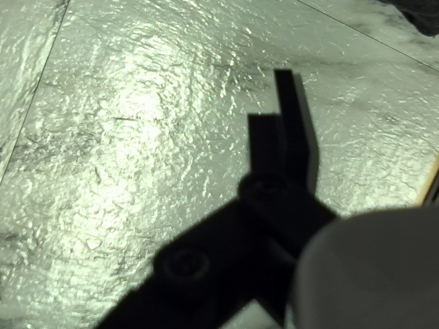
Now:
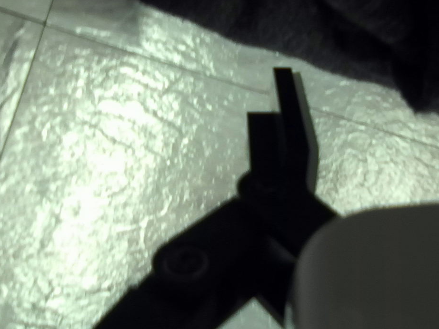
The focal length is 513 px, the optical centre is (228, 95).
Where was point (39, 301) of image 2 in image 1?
[90, 115]
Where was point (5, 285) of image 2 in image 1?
[68, 95]
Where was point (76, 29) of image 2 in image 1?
out of view
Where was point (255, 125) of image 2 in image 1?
on the gripper
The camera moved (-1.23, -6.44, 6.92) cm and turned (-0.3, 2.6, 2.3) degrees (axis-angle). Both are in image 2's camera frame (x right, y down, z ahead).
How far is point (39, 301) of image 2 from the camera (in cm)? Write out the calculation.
Match in image 1: (90, 115)
Lens distortion: small
Without the rotation = (90, 115) rotated by (0.3, -2.6, -2.3) degrees = (66, 119)
Parallax in y = 119 - 301 = -182 px
Pixels from centre = 119 - 95 = 24 px
Depth = (focal length * move down - pixels from centre * move ahead) / parallax = (513 * (-6.44) - 24 * 6.92) / (-182) = (-3303.72 - 166.08) / (-182) = -3469.8 / (-182) = 19.1 cm
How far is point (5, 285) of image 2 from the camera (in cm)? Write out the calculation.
Match in image 1: (68, 95)
Lens distortion: small
Without the rotation = (68, 95) rotated by (0.3, -2.6, -2.3) degrees = (42, 99)
Parallax in y = 99 - 285 = -186 px
Pixels from centre = 99 - 95 = 4 px
Depth = (focal length * move down - pixels from centre * move ahead) / parallax = (513 * (-6.44) - 4 * 6.92) / (-186) = (-3303.72 - 27.68) / (-186) = -3331.4 / (-186) = 17.9 cm
